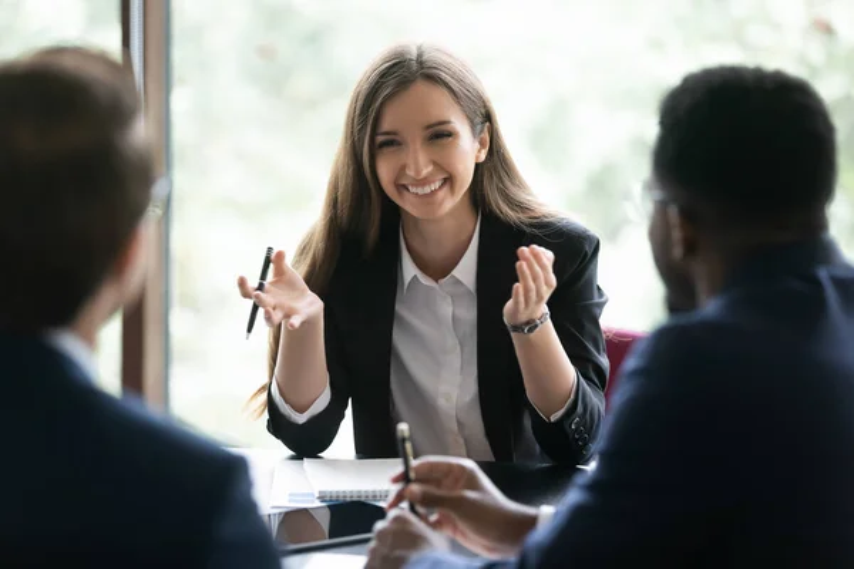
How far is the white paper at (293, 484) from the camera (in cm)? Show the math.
Endpoints: (269, 503), (323, 503)
Real span ≈ 8.0 cm
Span in the image = 323 - 269 = 54 px
Focal length ≈ 1890 px
Depth = focal length × real span / span in the image = 1890 × 8.0 / 54 = 280.0 cm
